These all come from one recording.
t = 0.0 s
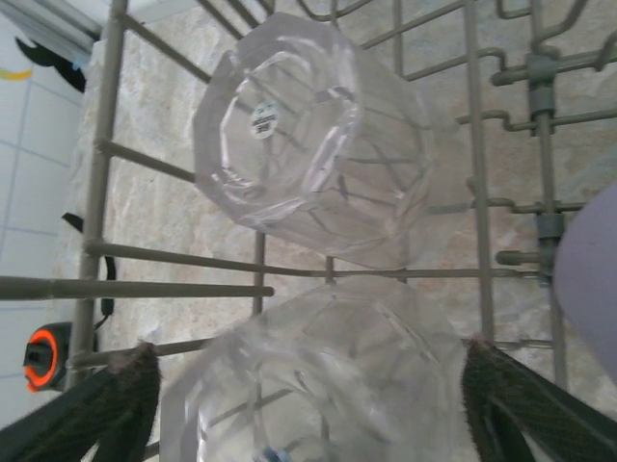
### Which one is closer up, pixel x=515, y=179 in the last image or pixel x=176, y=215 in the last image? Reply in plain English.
Of pixel x=515, y=179 in the last image and pixel x=176, y=215 in the last image, nearest the camera position is pixel x=515, y=179 in the last image.

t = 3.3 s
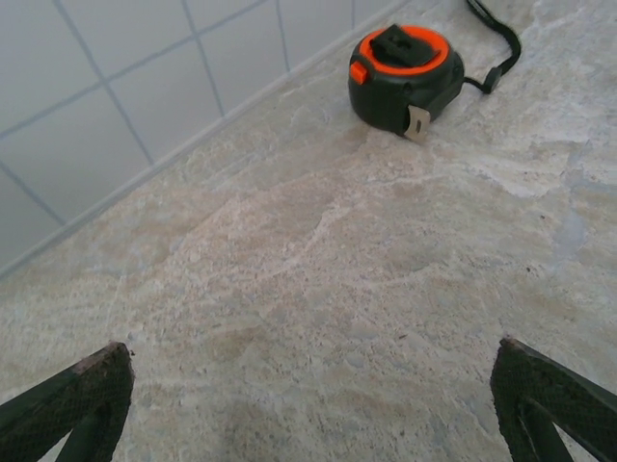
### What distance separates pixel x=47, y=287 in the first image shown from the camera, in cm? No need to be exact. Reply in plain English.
The estimated depth of pixel x=47, y=287 in the first image shown from the camera is 8 centimeters.

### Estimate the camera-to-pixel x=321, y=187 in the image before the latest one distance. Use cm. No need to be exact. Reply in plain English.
The distance from the camera to pixel x=321, y=187 in the image before the latest one is 11 centimeters.

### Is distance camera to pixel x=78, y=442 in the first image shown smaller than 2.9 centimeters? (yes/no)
No.

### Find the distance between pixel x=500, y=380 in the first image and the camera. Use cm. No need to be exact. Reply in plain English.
The estimated depth of pixel x=500, y=380 in the first image from the camera is 8 centimeters.

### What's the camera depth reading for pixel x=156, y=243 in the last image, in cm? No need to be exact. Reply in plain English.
The camera is separated from pixel x=156, y=243 in the last image by 18 centimeters.

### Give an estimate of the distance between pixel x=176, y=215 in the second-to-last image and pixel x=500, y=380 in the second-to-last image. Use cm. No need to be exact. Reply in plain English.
The real-world distance between pixel x=176, y=215 in the second-to-last image and pixel x=500, y=380 in the second-to-last image is approximately 28 centimeters.

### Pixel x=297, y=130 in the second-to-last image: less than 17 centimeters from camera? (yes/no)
Yes.

